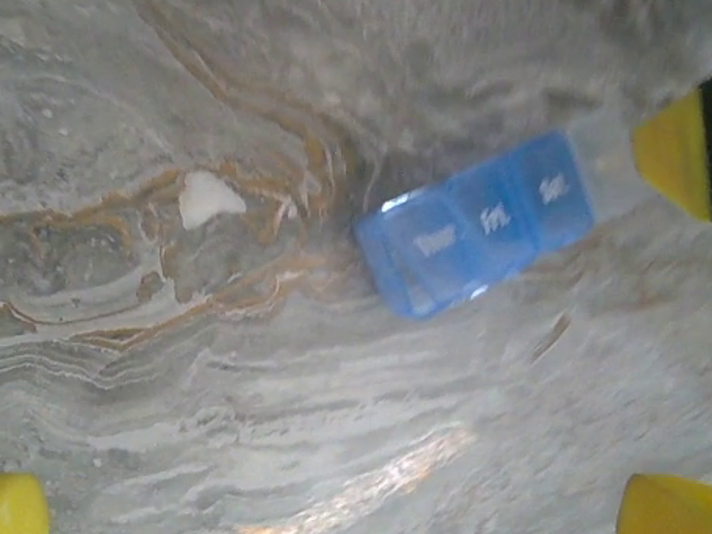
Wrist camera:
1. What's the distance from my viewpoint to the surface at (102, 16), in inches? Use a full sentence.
Along the camera's viewing axis, the surface at (102, 16) is 7.4 inches out.
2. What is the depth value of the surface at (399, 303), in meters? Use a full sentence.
In this image, the depth of the surface at (399, 303) is roughly 0.210 meters.
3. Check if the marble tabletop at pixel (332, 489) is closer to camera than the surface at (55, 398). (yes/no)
no
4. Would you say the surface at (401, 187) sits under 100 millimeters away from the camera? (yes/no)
no
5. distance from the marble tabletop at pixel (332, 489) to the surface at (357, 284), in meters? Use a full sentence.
Measured in 3D, the distance from the marble tabletop at pixel (332, 489) to the surface at (357, 284) is 0.073 meters.
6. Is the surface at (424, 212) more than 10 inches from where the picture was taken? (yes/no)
no
